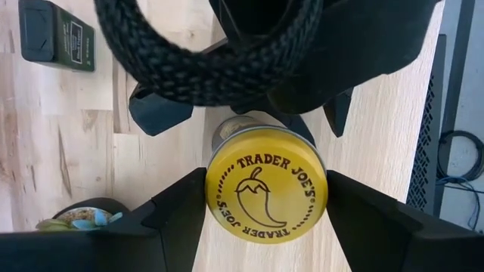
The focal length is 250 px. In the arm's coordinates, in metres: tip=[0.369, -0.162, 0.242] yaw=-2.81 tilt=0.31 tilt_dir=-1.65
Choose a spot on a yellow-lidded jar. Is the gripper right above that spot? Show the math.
Yellow-lidded jar: at (266, 190)
Going straight down, the gripper lands at: (267, 179)
Error right in the image ~ -0.004 m
Error up in the image ~ -0.001 m
Image right, in the arm's axes = (cos(yaw), sin(yaw)) = (cos(-2.81), sin(-2.81)) = (-0.946, -0.326)
Image up, in the arm's axes = (-sin(yaw), cos(yaw)) = (0.326, -0.946)
Move = error right * image right + error up * image up = -0.004 * (-0.946, -0.326) + (-0.001) * (0.326, -0.946) = (0.003, 0.002) m
Target = tip + move = (0.369, -0.162) + (0.003, 0.002) = (0.372, -0.160) m
Distance to move = sqrt(0.003**2 + 0.002**2) = 0.004 m
Lined up (within 0.02 m)? 0.004 < 0.02, so yes
